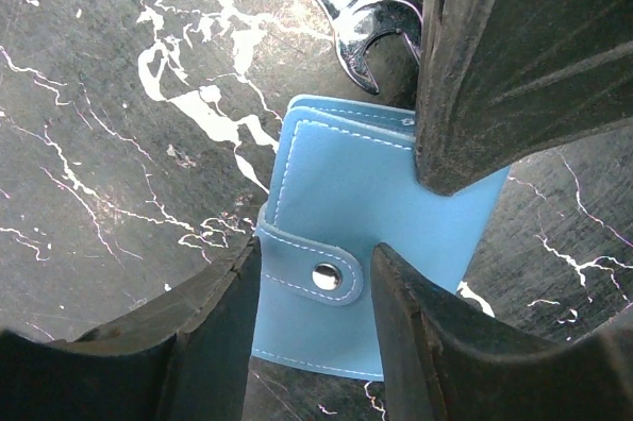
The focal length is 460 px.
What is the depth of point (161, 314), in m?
0.09
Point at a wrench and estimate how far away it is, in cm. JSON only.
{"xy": [370, 16], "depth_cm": 17.4}
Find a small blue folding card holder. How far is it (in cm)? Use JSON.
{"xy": [349, 202], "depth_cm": 14.5}
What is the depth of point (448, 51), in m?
0.09
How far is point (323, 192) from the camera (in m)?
0.14
